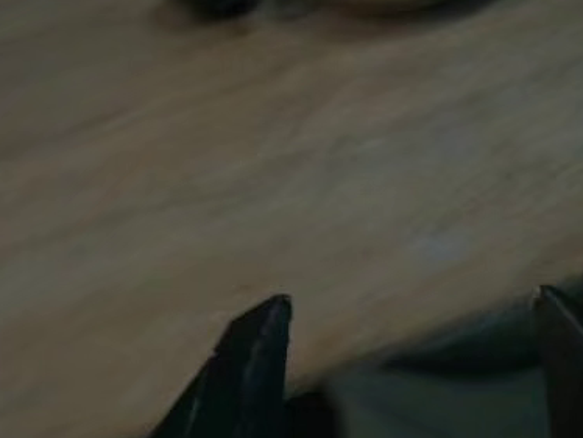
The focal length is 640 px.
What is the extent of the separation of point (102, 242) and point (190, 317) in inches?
2.64

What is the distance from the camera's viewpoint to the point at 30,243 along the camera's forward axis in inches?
11.22

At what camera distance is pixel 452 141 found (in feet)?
0.895

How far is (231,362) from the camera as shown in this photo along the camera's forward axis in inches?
3.37

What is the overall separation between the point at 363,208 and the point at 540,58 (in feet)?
0.443

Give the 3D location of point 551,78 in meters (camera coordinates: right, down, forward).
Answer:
(0.124, -0.068, 0.293)

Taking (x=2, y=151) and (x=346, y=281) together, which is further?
(x=2, y=151)

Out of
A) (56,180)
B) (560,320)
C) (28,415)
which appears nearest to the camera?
(560,320)

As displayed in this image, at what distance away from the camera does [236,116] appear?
33.1 centimetres

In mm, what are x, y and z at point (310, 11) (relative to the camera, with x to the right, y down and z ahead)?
(13, -132, 407)

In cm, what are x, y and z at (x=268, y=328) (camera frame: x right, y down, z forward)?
(-0.3, 1.6, 9.6)

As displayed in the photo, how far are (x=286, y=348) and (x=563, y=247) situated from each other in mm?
147

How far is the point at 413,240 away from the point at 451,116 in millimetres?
83

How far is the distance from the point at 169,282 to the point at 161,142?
0.104 m

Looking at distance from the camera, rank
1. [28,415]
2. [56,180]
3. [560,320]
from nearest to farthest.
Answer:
[560,320], [28,415], [56,180]

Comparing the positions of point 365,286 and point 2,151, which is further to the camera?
point 2,151

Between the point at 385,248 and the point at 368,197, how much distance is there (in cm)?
3.1

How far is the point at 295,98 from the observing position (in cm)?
33.1

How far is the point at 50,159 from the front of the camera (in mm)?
339

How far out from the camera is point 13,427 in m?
0.212

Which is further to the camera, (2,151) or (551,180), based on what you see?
(2,151)

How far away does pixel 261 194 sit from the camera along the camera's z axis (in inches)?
10.85

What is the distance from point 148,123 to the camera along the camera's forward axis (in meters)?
0.345
